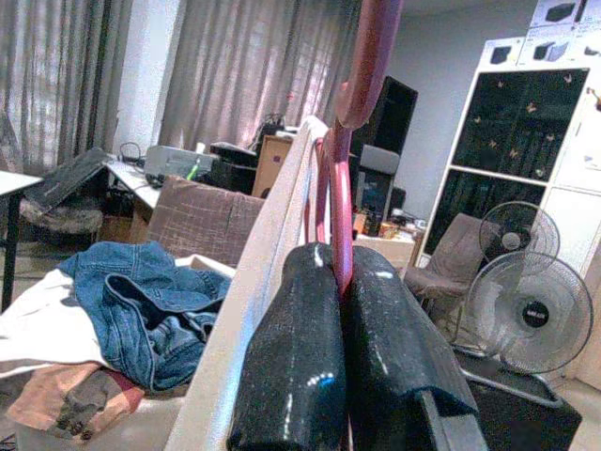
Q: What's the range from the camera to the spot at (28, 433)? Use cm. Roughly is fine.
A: 44 cm
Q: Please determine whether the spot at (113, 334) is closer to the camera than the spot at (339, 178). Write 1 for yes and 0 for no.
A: 0
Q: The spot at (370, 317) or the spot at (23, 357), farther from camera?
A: the spot at (23, 357)
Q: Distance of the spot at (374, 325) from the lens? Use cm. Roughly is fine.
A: 6 cm
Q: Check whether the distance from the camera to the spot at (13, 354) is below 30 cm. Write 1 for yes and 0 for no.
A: 0
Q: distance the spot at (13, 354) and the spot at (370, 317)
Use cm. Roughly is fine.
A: 49 cm
